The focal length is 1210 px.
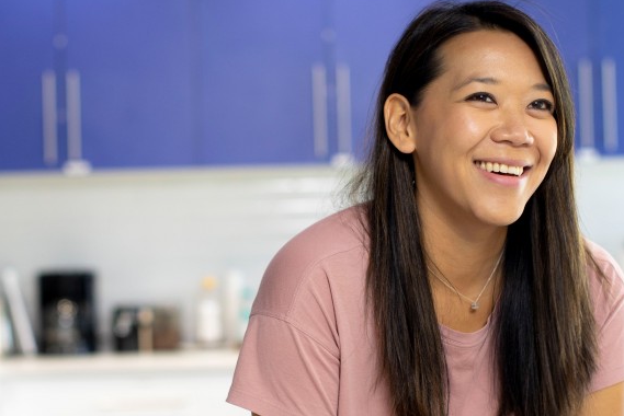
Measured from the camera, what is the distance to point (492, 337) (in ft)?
4.91

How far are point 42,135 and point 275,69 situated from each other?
832mm

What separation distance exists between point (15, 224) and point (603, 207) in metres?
2.18

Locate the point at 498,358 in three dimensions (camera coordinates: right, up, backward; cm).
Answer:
(23, -19, -149)

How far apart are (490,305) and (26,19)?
2995 millimetres

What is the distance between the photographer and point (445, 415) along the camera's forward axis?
1.43 meters

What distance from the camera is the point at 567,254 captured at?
4.93 ft

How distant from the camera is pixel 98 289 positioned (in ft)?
14.7

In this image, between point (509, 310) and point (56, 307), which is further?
point (56, 307)

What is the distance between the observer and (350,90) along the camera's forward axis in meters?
4.18

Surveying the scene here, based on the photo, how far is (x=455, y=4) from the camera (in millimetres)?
1566

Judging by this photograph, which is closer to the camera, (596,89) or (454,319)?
(454,319)

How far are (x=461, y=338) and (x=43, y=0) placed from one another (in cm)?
305

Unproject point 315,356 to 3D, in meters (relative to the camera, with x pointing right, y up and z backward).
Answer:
(0.00, -0.17, -1.38)

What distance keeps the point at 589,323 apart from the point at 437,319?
198 mm

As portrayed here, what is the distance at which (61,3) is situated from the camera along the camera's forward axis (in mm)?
4177

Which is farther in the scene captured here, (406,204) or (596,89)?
(596,89)

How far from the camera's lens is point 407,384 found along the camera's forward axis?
1.40 metres

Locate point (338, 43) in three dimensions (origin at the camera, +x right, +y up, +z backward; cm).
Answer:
(9, 57, -419)

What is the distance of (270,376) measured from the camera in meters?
1.36

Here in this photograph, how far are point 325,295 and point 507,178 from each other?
259 millimetres
